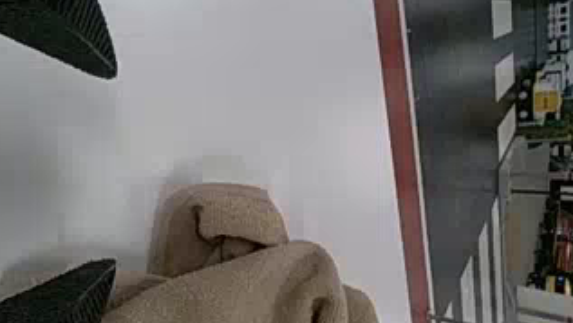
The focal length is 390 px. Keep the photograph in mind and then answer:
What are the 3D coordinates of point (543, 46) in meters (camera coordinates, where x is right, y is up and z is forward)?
(7.253, 3.275, 11.402)

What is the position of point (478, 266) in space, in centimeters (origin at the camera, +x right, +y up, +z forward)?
(239.6, -131.8, 498.0)

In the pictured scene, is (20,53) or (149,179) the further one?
(149,179)

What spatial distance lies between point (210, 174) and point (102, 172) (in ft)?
0.286

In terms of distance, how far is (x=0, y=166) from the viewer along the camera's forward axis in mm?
204

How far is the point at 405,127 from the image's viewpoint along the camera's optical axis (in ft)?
9.643

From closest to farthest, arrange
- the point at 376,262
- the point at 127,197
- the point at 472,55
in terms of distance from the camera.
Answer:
the point at 127,197, the point at 376,262, the point at 472,55

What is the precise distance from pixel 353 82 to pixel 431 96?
3209 mm

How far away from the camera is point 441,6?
374.5cm

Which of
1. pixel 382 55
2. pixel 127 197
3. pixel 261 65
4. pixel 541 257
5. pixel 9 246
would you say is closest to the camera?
pixel 9 246

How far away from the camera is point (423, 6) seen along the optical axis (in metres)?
3.284

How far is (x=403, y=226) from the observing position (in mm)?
2896

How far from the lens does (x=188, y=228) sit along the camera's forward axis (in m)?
0.272

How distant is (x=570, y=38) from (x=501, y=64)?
830.8 centimetres

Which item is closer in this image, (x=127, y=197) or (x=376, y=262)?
(x=127, y=197)

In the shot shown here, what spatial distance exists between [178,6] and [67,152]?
5.14 inches

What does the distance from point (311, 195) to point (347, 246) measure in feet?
0.329

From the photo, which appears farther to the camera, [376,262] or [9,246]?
[376,262]

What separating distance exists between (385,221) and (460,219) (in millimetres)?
4162

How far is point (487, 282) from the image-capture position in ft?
17.836

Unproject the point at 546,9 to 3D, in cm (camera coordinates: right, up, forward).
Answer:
(780.4, 456.2, 1211.7)

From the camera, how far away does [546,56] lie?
39.959 feet

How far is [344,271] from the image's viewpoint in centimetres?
46.8
